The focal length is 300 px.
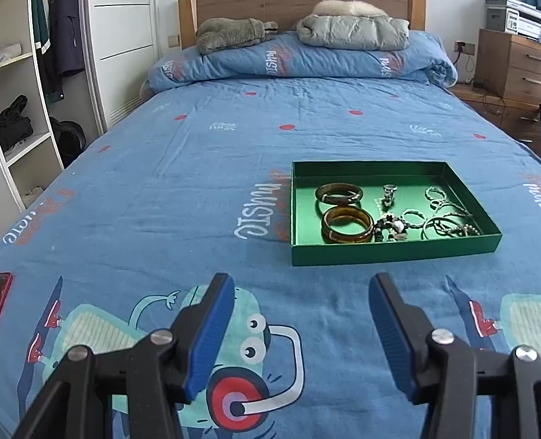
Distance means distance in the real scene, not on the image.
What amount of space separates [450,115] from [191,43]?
1.580 metres

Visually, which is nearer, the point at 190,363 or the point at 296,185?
the point at 190,363

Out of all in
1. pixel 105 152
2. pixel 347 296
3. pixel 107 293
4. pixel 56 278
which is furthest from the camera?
pixel 105 152

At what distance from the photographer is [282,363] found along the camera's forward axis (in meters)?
0.280

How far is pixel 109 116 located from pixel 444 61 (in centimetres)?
174.9

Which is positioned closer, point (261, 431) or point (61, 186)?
point (261, 431)

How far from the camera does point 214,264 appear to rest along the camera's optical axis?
15.33 inches

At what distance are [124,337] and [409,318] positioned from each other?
33.3 centimetres

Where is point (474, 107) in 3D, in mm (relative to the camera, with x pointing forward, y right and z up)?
(1366, 1172, 643)

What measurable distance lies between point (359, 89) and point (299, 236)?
0.945 meters

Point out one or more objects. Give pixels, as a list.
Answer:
- shallow green tray (302,212)

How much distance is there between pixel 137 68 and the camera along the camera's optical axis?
155.8 cm

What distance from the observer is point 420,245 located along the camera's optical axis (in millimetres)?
343

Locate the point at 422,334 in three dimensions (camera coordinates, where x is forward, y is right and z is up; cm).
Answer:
(7.6, 4.3, -3.5)

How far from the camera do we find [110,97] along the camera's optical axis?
1.345 metres

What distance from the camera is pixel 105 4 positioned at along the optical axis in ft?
3.575

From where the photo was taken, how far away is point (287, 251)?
39.5 cm

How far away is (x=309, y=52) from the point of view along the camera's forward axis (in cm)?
123.7
